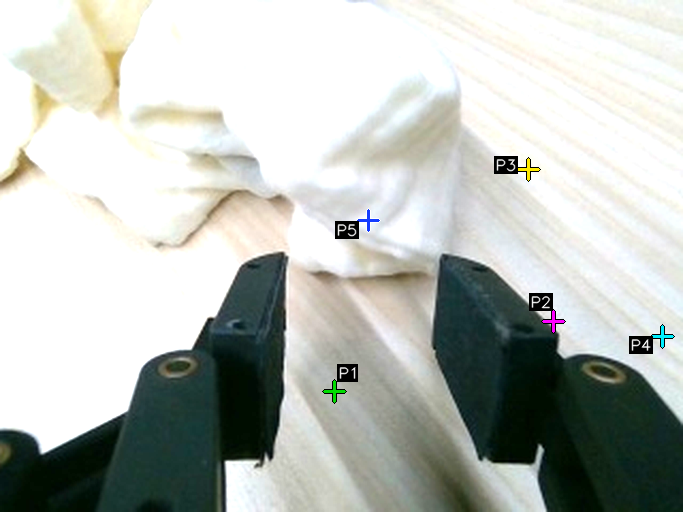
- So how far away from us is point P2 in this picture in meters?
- 0.117 m
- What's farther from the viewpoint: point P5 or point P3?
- Point P3
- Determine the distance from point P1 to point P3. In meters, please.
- 0.085 m
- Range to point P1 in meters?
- 0.113 m
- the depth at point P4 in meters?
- 0.114 m
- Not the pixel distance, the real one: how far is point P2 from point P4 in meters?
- 0.024 m
